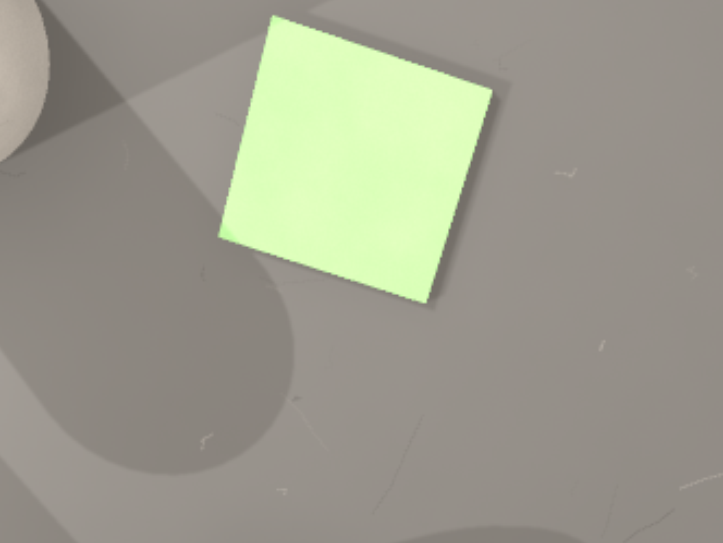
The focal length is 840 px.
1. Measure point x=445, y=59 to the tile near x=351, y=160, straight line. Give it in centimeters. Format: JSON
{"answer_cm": 4.1}
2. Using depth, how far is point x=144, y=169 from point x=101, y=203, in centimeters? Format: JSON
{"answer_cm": 1.8}
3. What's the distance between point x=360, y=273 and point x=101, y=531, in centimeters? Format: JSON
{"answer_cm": 13.1}
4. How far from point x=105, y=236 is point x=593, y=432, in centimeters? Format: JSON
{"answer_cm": 16.9}
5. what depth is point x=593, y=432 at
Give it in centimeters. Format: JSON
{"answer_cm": 26.9}
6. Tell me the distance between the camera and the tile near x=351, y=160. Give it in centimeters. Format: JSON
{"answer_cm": 26.5}
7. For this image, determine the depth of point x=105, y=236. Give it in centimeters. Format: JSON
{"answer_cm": 28.3}
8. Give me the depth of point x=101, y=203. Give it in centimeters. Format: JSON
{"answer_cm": 28.2}
